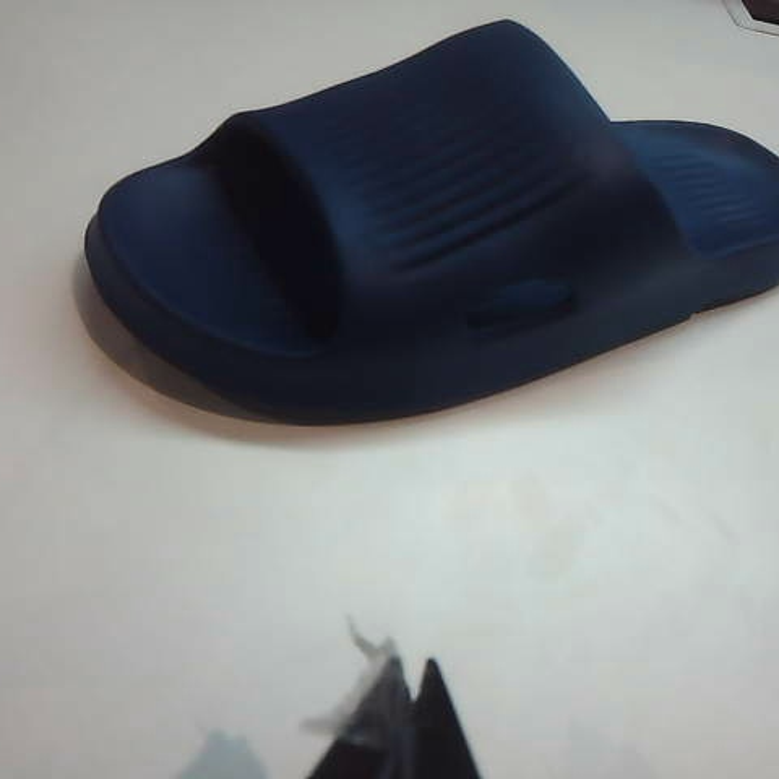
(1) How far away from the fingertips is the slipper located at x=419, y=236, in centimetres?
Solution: 13.3 centimetres
